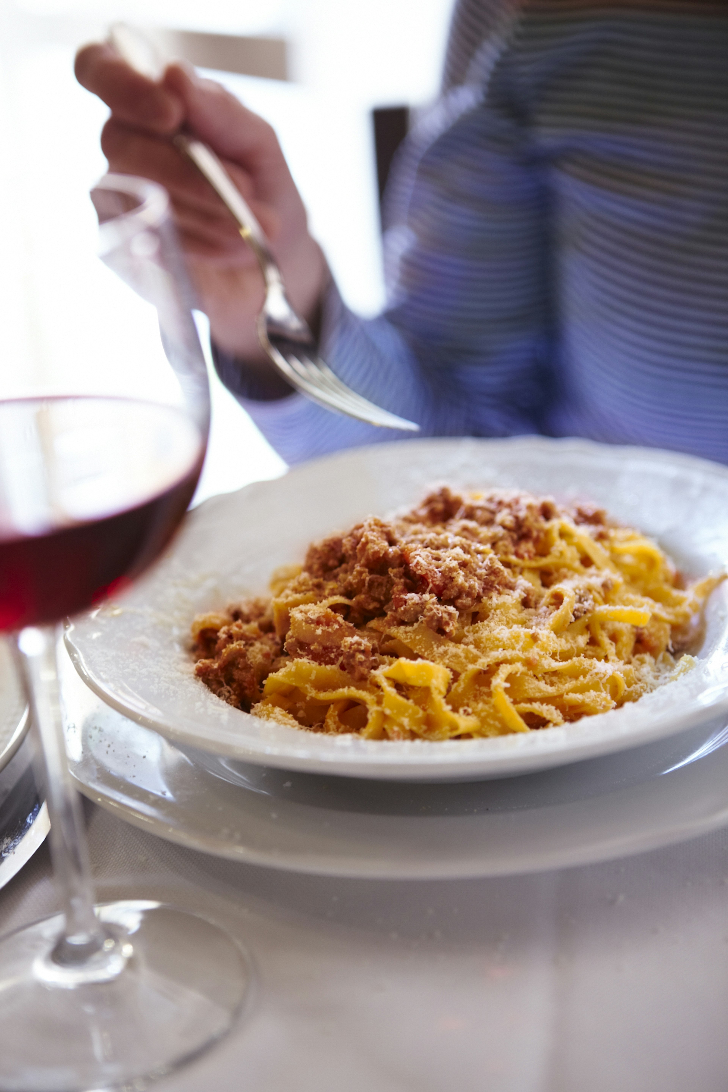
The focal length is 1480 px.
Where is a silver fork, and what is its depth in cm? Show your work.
Pixel: (276, 305)
Endpoints: (122, 26), (381, 426)
Size in pixels = sqrt((381 - 122)**2 + (426 - 26)**2) = 477 px
Actual size ~ 18.0 cm
Distance = focal length * actual size / size in pixels = 1480 * 18.0 / 477 = 55.8 cm
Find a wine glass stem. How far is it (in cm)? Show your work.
Pixel: (60, 803)
Endpoints: (34, 629), (83, 960)
Size in pixels = sqrt((83 - 34)**2 + (960 - 629)**2) = 335 px
Actual size ~ 8.5 cm
Distance = focal length * actual size / size in pixels = 1480 * 8.5 / 335 = 37.6 cm
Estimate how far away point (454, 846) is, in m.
0.396
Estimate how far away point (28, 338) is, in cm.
35.8
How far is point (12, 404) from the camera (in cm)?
36.0
